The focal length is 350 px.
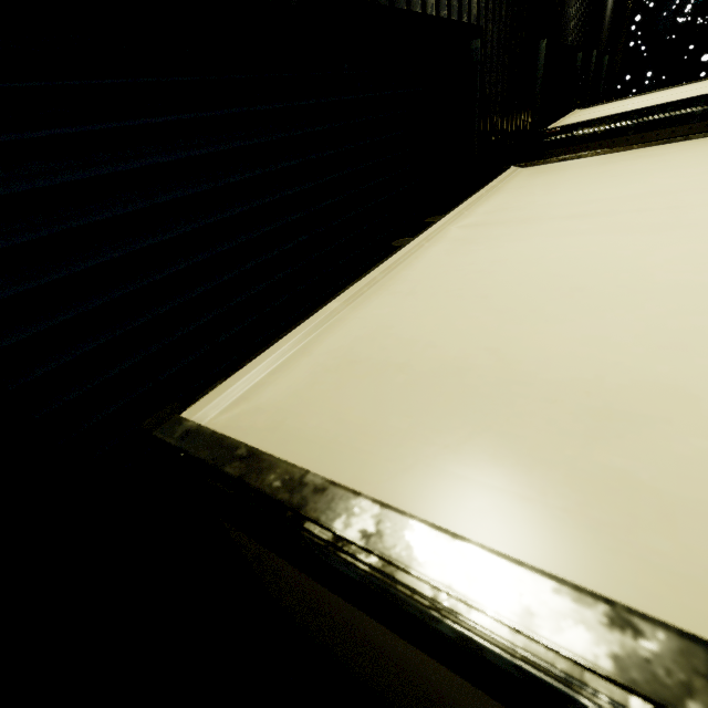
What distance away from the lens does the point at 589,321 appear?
691mm

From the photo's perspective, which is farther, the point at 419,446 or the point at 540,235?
the point at 540,235

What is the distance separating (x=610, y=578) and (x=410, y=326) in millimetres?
589

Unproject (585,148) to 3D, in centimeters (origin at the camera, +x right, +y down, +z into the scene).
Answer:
(257, -228, 393)

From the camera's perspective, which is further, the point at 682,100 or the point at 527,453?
the point at 682,100

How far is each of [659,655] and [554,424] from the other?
0.89 feet

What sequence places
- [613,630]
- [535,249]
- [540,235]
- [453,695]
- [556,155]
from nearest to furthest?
[613,630] < [453,695] < [535,249] < [540,235] < [556,155]

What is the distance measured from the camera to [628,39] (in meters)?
26.0

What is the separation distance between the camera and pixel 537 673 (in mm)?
347

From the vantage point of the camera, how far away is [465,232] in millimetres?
1399

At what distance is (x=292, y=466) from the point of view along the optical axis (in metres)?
0.51

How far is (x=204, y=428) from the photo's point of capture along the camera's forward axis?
65 centimetres

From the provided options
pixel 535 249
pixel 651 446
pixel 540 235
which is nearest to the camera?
pixel 651 446

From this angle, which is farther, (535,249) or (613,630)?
(535,249)

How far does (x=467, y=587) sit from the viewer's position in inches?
13.0

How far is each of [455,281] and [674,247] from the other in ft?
1.72

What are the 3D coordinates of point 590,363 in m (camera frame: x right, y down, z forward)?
(0.39, 0.02, 0.59)

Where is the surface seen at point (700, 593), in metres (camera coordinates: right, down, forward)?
(0.30, 0.21, 0.31)

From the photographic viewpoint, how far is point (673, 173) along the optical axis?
1.43 meters

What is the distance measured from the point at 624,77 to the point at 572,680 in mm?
40337

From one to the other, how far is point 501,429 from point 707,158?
1.86 metres

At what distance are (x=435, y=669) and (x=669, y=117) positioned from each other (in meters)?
5.00

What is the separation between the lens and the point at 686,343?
58 centimetres
